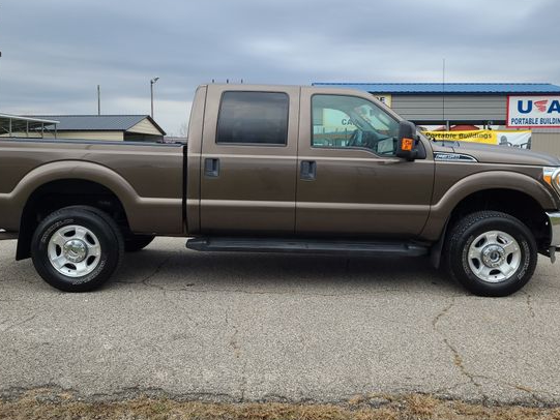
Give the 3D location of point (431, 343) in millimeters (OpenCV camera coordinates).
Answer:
(1123, 996, 4039)

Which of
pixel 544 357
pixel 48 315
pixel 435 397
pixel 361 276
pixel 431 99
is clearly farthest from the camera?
pixel 431 99

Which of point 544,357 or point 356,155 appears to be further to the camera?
point 356,155

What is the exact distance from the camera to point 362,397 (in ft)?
10.5

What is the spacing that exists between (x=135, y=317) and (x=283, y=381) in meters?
1.69

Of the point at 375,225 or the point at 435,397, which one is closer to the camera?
the point at 435,397

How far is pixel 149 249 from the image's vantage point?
7.28 metres

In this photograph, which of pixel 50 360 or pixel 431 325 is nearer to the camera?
pixel 50 360

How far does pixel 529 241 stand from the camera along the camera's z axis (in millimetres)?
5158

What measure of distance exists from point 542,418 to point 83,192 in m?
4.40

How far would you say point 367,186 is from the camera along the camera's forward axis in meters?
5.13

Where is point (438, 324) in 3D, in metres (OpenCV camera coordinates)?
(1.30, 0.94, 4.48)

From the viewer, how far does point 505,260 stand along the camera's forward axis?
522 centimetres

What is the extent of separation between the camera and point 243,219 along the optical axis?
5203mm

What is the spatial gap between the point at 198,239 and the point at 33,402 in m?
2.53

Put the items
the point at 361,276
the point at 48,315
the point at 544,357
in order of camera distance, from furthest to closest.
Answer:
the point at 361,276 → the point at 48,315 → the point at 544,357

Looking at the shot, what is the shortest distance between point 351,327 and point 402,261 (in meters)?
2.62

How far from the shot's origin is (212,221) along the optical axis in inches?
205

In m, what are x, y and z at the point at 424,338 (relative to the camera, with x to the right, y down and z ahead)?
(1.10, 0.98, 4.14)

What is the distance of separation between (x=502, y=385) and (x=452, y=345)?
2.12ft

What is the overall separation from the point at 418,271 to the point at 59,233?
391cm

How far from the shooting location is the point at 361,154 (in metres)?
5.13

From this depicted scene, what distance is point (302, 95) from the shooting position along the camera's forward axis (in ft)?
17.2
